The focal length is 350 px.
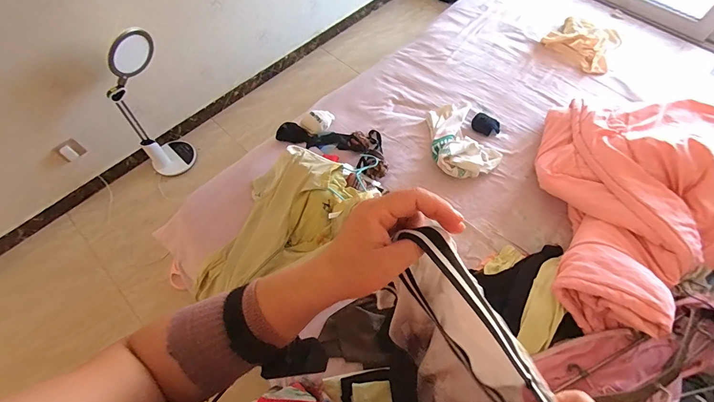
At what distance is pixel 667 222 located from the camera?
81.1cm

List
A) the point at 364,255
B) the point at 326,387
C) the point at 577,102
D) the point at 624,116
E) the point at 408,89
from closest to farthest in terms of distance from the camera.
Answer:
the point at 364,255
the point at 326,387
the point at 624,116
the point at 577,102
the point at 408,89

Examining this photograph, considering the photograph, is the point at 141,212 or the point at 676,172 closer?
the point at 676,172

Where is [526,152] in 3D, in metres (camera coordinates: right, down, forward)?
(0.542, -0.156, 1.124)

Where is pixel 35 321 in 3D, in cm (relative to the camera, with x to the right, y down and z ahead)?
(-125.1, 46.7, 136.9)

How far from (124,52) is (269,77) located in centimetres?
77.9

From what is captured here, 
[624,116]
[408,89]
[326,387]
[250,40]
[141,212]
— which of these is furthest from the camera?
[250,40]

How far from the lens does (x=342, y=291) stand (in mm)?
304

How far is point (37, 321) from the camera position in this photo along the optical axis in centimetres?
137.2

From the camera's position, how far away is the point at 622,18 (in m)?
2.10

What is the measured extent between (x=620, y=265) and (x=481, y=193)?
0.40m

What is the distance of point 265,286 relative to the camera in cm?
32.2

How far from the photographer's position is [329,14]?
6.379 ft

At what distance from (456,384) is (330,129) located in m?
0.90

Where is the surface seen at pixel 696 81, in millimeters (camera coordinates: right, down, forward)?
(1281, -451, 1327)

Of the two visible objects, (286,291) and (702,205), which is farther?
(702,205)

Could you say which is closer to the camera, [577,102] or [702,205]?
[702,205]

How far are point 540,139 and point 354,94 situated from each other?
2.083 ft

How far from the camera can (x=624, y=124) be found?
966 millimetres

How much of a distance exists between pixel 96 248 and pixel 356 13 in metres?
1.79

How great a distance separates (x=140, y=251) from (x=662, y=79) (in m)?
2.17

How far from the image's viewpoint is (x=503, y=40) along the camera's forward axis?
138.5 cm

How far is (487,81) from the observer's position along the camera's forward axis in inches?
50.09
